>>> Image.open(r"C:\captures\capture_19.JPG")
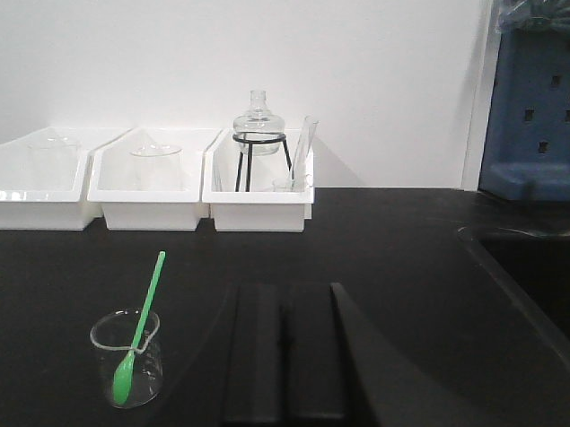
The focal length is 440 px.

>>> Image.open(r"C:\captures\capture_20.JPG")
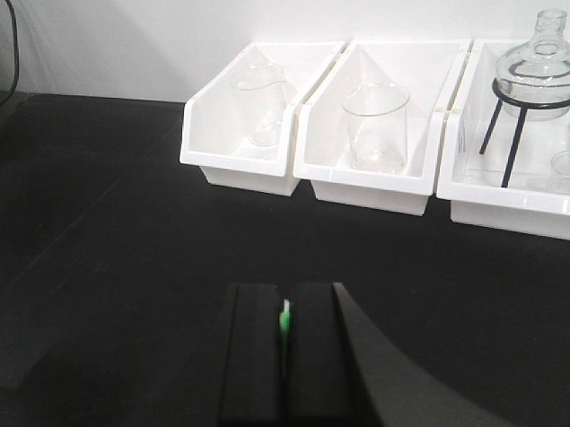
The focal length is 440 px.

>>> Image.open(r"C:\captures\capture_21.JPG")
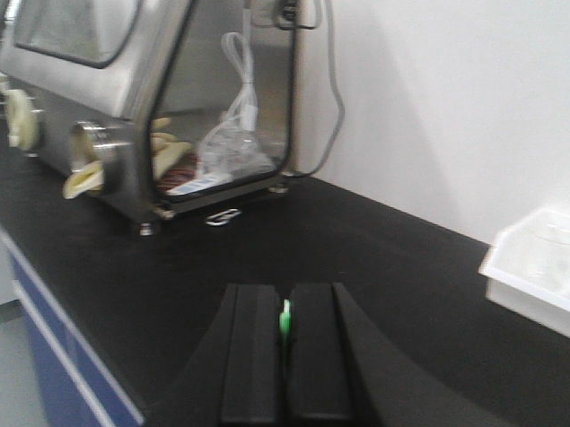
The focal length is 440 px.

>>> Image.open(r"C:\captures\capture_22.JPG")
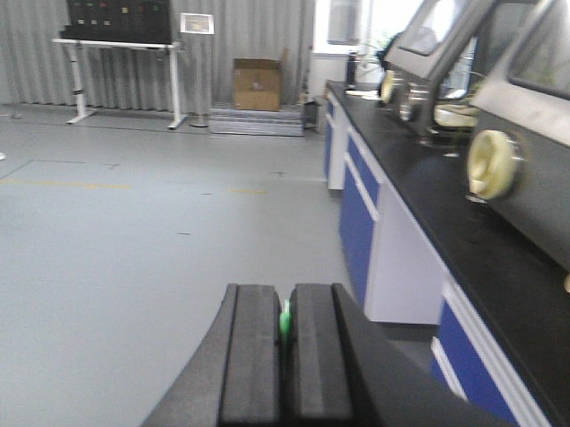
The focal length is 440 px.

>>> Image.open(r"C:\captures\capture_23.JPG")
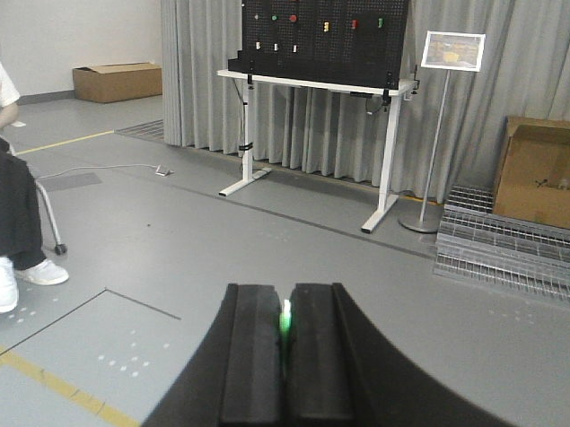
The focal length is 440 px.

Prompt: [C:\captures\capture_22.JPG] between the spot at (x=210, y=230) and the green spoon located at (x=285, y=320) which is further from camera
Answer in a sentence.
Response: I think the spot at (x=210, y=230).

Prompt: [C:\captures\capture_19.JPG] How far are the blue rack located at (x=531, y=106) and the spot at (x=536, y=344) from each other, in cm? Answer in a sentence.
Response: My estimate is 49.4 centimetres.

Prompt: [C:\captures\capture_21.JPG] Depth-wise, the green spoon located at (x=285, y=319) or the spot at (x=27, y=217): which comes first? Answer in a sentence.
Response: It looks like the green spoon located at (x=285, y=319) is nearer.

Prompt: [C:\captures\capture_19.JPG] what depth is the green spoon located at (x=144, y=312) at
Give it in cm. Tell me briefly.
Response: Maybe 35.0 centimetres.

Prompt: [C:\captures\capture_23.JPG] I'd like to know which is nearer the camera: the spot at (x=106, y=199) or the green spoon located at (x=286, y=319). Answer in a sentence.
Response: The green spoon located at (x=286, y=319) is the nearer one.

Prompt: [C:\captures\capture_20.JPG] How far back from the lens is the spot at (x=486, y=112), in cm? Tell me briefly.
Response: About 54.9 centimetres.

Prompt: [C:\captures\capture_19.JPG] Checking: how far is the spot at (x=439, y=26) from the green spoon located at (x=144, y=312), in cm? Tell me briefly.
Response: ~65.4 centimetres

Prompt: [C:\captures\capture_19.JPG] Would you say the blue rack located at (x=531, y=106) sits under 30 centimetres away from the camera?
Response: No.

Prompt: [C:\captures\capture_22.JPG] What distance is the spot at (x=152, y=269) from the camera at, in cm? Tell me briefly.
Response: About 209.4 centimetres.

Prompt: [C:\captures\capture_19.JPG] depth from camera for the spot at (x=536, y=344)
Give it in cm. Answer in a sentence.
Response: It's about 40.6 centimetres away.

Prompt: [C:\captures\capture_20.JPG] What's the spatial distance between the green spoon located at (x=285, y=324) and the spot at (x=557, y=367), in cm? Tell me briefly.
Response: Best guess: 33.3 centimetres.

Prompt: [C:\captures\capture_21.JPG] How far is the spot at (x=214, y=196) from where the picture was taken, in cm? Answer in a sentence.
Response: I'd say 92.9 centimetres.

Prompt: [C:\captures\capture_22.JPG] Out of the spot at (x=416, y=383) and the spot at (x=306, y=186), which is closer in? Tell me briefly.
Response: Going with the spot at (x=416, y=383).

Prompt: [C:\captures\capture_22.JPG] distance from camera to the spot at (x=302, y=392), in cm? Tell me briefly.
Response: Depth: 7.9 centimetres.

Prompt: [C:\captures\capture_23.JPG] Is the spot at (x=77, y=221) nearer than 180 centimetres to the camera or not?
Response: No.

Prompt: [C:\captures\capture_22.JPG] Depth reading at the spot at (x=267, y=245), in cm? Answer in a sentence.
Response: I'd estimate 237.6 centimetres.

